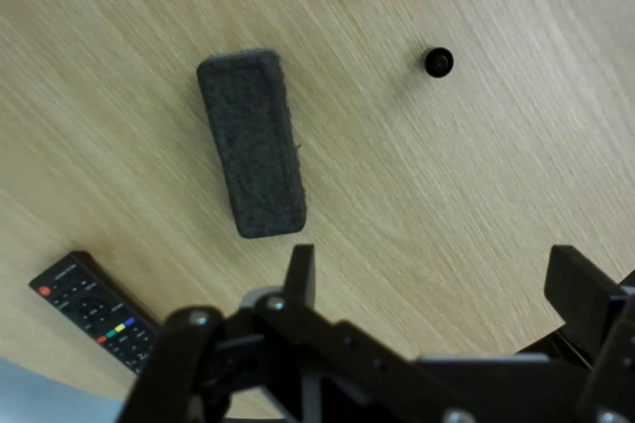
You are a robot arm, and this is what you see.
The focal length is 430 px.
(1) What is the distance between the camera and the remote?
[A] 0.52 m [B] 0.77 m [C] 0.35 m
Solution: C
(2) For my lab report, what is the width of the eraser?
[A] 0.19 m [B] 0.08 m [C] 0.05 m [D] 0.12 m
Solution: C
(3) How long do you think the eraser is?
[A] 0.08 m [B] 0.13 m
Solution: B
(4) I want to know how far the eraser is from the camera.
[A] 0.64 m [B] 0.29 m
Solution: B
